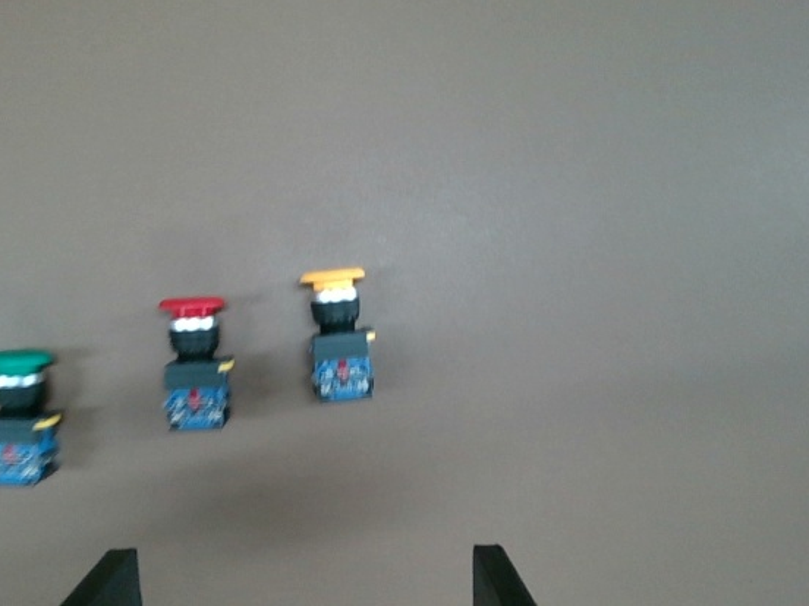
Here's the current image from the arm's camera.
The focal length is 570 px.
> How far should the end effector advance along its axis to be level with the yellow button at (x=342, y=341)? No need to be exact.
18 cm
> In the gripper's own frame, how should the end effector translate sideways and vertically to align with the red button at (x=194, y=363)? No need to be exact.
left: 8 cm, up: 3 cm
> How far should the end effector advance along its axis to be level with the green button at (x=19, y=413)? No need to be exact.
18 cm
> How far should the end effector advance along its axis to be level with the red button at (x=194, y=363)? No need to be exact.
18 cm
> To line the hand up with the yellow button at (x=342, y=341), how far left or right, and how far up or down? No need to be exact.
right: 1 cm, up: 4 cm
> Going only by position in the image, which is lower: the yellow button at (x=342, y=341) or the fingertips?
the fingertips
